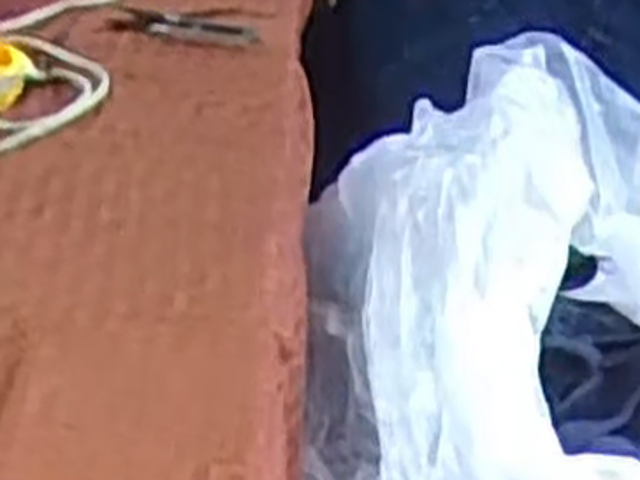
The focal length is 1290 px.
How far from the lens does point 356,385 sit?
754 mm

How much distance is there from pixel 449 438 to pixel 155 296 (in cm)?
14.9

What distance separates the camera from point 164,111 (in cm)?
72.3

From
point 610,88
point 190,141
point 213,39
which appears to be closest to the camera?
point 190,141

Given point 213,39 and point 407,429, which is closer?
point 407,429

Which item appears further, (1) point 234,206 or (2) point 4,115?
(2) point 4,115

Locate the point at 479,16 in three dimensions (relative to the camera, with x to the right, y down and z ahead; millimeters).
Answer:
(133, -187, 1096)

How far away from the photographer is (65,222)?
25.11 inches

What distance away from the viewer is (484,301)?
60.8cm

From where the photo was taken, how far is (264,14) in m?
0.853

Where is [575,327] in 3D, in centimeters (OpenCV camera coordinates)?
(17.6, 6.1, 88.5)

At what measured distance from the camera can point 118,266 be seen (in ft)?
1.992

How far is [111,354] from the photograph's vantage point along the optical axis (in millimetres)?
509

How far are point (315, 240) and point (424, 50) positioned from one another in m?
0.360

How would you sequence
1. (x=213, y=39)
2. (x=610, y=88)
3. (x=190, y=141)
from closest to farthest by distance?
(x=190, y=141) < (x=213, y=39) < (x=610, y=88)

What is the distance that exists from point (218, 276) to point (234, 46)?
25.4cm

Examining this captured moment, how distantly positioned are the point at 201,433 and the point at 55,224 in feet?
0.678

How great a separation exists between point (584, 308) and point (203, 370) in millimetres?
490

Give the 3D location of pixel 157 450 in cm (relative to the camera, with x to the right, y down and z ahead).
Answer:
(-5.7, 7.4, 45.2)

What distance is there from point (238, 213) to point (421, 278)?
97mm

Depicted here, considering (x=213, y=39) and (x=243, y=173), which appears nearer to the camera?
(x=243, y=173)

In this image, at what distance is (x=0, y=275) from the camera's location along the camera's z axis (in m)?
0.582

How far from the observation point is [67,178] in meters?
0.667
